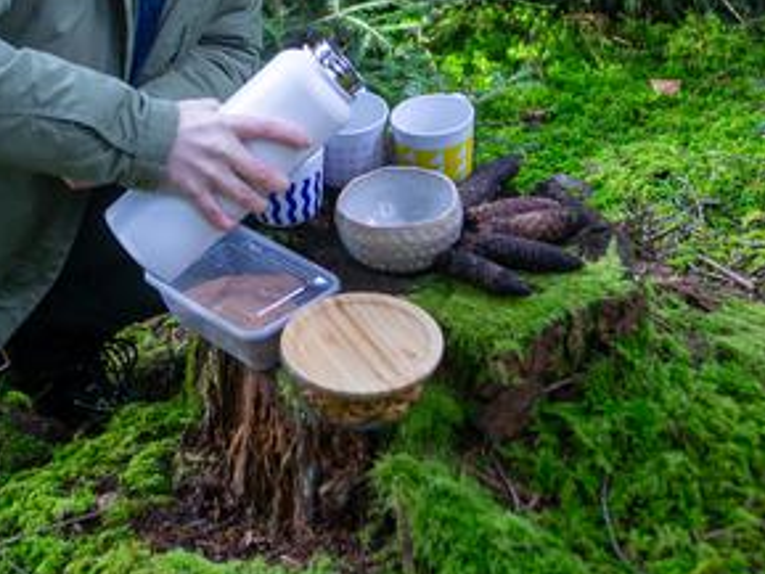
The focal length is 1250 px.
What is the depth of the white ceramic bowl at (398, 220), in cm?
239.6
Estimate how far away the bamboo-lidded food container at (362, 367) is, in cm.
204.1
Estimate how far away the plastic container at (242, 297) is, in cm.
229.3
